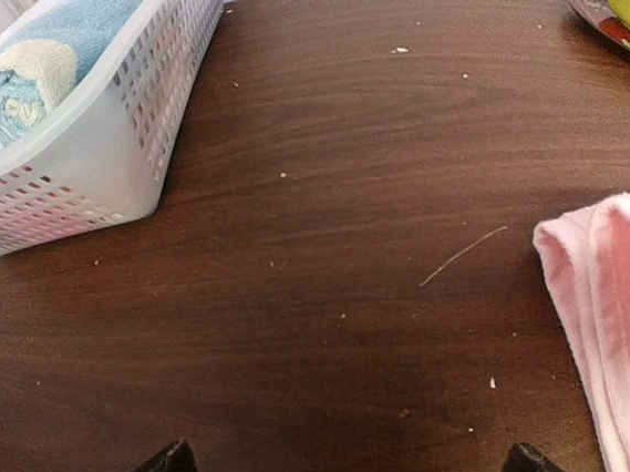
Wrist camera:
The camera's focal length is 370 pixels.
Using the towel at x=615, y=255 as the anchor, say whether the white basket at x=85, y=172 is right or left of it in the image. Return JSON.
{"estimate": "left"}

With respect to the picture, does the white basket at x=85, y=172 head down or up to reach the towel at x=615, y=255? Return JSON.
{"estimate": "down"}

